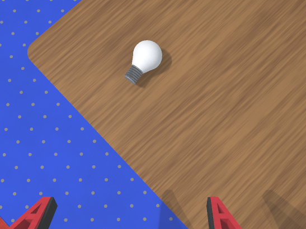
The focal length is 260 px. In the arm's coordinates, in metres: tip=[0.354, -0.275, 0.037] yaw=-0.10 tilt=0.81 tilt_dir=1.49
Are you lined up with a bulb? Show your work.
Bulb: pixel (143, 60)
Going straight down, the gripper lands at: (151, 183)
Gap right in the picture ~ -0.005 m
Gap up in the picture ~ 0.102 m
Picture right, in the arm's axes = (cos(yaw), sin(yaw)) = (cos(-0.10), sin(-0.10)) = (0.995, -0.100)
Picture up, in the arm's axes = (-sin(yaw), cos(yaw)) = (0.100, 0.995)
Move = gap right * picture right + gap up * picture up = -0.005 * (0.995, -0.100) + 0.102 * (0.100, 0.995) = (0.005, 0.102) m
Target = tip + move = (0.354, -0.275) + (0.005, 0.102) = (0.359, -0.173) m
Length of the move = sqrt(0.005**2 + 0.102**2) = 0.102 m
Lined up (within 0.02 m)? 0.102 >= 0.02, so no
